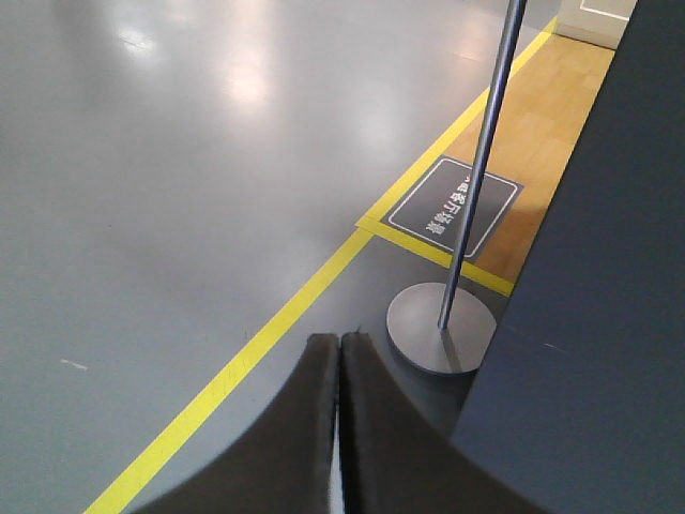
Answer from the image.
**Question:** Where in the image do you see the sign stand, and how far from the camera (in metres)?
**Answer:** x=442, y=327, 1.23 metres

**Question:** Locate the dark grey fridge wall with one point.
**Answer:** x=599, y=322

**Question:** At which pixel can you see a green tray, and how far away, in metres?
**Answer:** No green tray in view, so I can't say.

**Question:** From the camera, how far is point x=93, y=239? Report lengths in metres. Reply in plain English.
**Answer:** 1.48 metres from the camera.

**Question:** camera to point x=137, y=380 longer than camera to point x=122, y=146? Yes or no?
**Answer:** no

